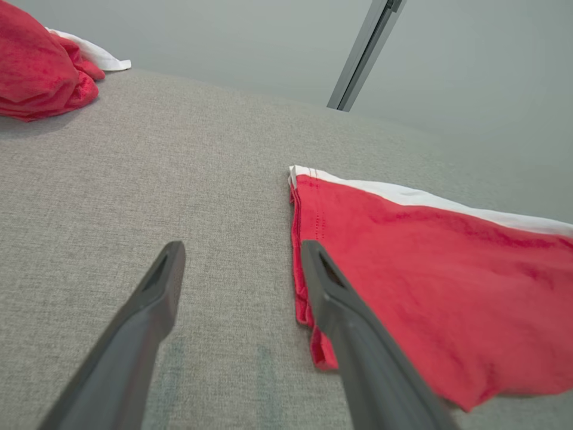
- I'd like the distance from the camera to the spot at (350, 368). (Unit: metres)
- 0.068 m.
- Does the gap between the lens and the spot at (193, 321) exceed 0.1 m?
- yes
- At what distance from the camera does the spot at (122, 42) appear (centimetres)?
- Close to 54.9 cm.
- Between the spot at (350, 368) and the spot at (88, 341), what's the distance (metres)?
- Just about 0.131 m.
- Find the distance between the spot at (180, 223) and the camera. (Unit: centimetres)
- The spot at (180, 223) sits about 19.1 cm away.
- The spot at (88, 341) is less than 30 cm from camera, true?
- yes
